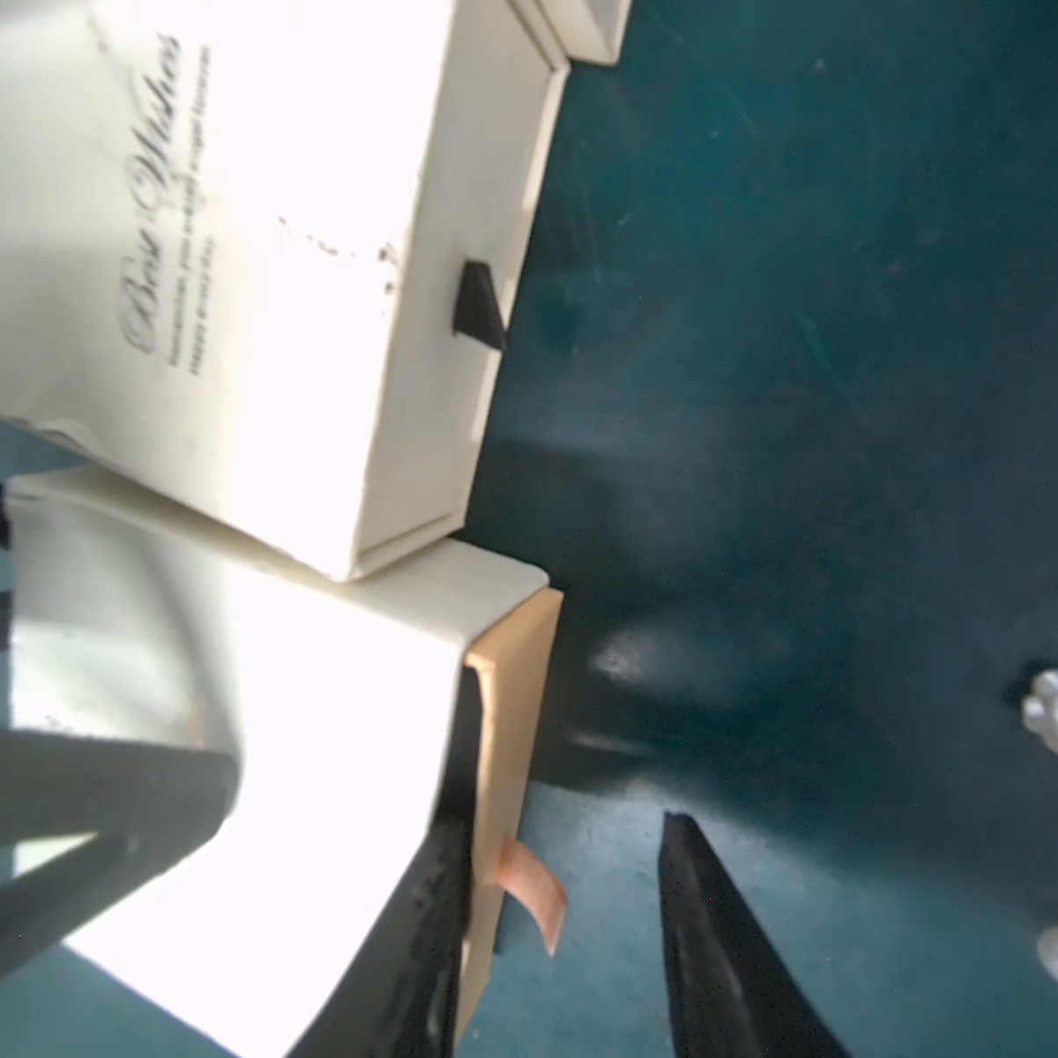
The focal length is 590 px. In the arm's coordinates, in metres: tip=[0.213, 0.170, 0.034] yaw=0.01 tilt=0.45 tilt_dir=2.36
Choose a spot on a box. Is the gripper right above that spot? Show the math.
Box: pixel (256, 170)
Going straight down, the gripper lands at: (584, 770)
Gap right in the picture ≈ -0.037 m
Gap up in the picture ≈ 0.095 m
Picture right, in the arm's axes = (cos(yaw), sin(yaw)) = (cos(0.01), sin(0.01)) = (1.000, 0.010)
Picture up, in the arm's axes = (-sin(yaw), cos(yaw)) = (-0.010, 1.000)
Move = gap right × picture right + gap up × picture up = -0.037 × (1.000, 0.010) + 0.095 × (-0.010, 1.000) = (-0.038, 0.095) m
New position = tip + move = (0.213, 0.170) + (-0.038, 0.095) = (0.175, 0.265) m
Distance to move = √((-0.038)² + 0.095²) = 0.102 m
Lined up (within 0.02 m)? 0.102 ≥ 0.02, so no
